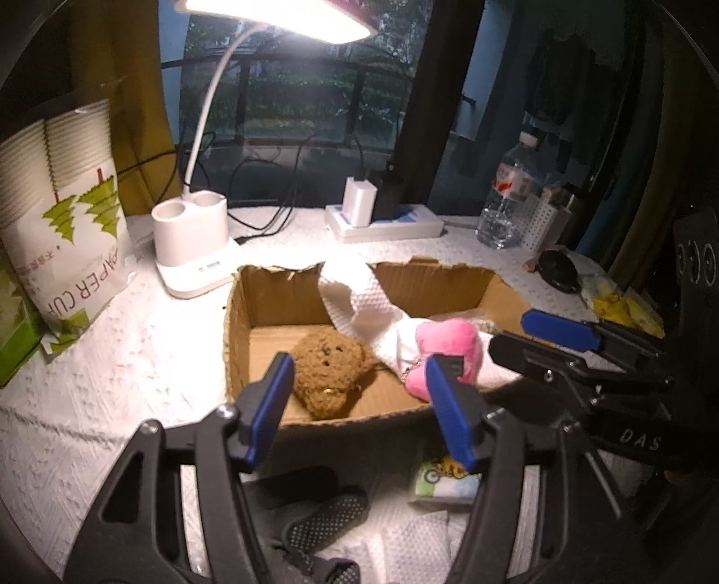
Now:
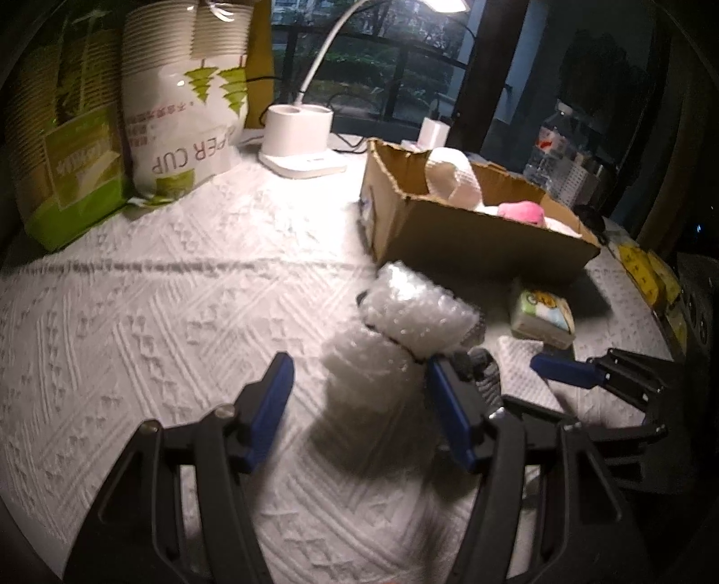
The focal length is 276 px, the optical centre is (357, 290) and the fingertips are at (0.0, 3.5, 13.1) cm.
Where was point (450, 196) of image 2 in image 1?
[351, 320]
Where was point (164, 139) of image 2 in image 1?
[46, 288]
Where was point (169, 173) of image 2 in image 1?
[63, 316]
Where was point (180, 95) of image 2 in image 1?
[45, 242]
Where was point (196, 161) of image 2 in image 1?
[83, 300]
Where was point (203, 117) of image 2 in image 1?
[75, 256]
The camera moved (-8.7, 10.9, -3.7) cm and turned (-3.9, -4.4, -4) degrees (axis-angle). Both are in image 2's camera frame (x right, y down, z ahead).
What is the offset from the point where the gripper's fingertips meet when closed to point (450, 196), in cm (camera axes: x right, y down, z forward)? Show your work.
Same point in image 1: (351, 320)
Lens distortion: too large to triangulate
Estimated depth ≈ 26.5 cm
Right of the camera ≈ 9.7 cm
Down from the camera ≈ -9.8 cm
Offset = (right, down, depth) - fingertips = (9.7, -9.8, 26.5) - (0.0, 3.5, 13.1) = (9.7, -13.3, 13.4) cm
Between the fingers? no
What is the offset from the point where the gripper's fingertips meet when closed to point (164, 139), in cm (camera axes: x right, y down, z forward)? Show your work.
Same point in image 1: (46, 288)
Lens distortion: too large to triangulate
Estimated depth ≈ 17.7 cm
Right of the camera ≈ -17.7 cm
Down from the camera ≈ -13.8 cm
Offset = (right, down, depth) - fingertips = (-17.7, -13.8, 17.7) - (0.0, 3.5, 13.1) = (-17.7, -17.3, 4.6) cm
Between the fingers? no
